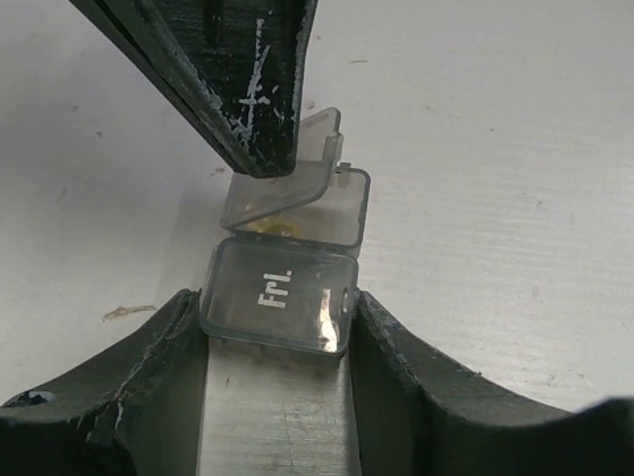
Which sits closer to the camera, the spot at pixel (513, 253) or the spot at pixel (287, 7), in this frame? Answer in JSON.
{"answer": "spot at pixel (287, 7)"}
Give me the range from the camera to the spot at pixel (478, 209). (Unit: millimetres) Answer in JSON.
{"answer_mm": 176}
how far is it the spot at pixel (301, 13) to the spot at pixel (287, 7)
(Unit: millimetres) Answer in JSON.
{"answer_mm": 3}
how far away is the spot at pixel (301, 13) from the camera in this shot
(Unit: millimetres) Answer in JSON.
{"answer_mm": 112}
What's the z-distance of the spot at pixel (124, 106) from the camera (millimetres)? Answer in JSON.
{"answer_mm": 189}
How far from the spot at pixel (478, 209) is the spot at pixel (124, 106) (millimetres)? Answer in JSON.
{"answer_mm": 132}
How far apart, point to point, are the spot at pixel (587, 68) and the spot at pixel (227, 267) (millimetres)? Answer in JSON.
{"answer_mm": 164}
